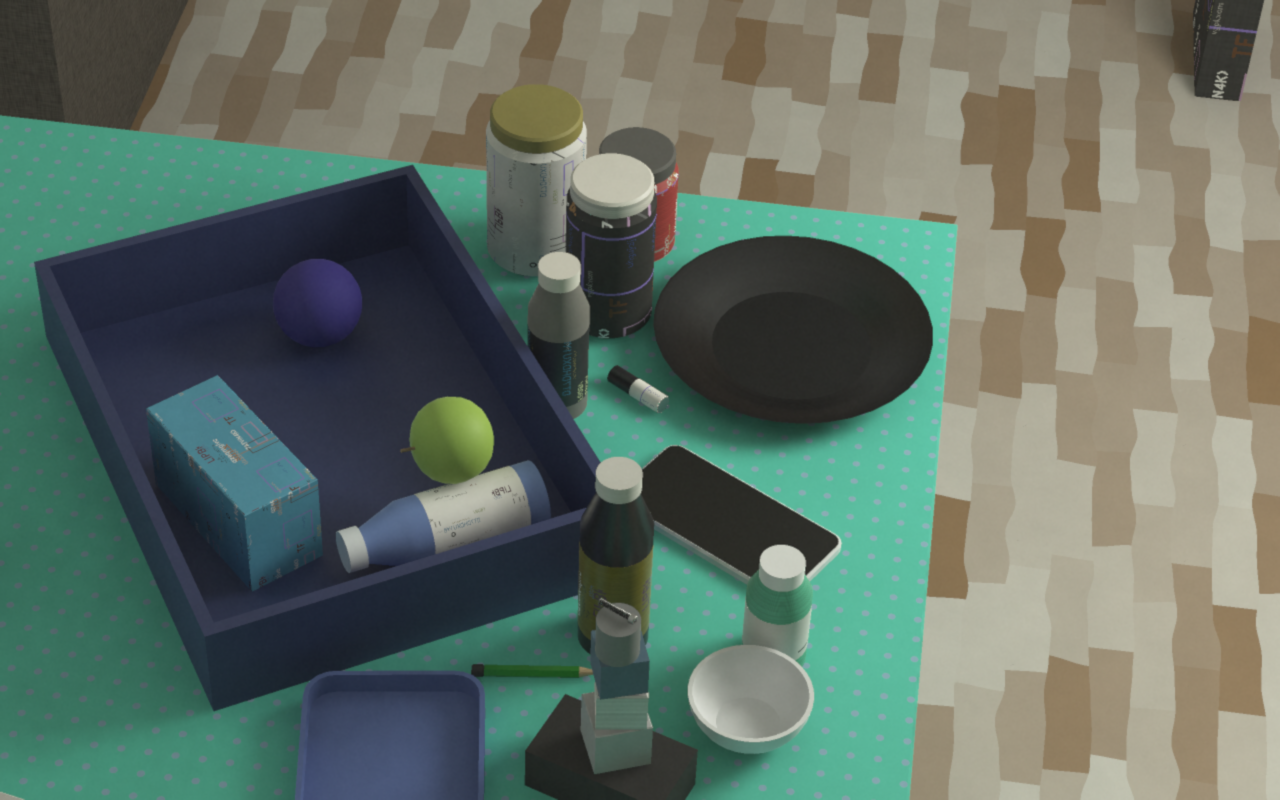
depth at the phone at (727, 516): 1.92 m.
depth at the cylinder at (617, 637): 1.63 m.
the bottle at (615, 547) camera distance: 1.75 m.
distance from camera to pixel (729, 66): 3.50 m.
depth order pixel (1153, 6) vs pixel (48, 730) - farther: Pixel (1153, 6).
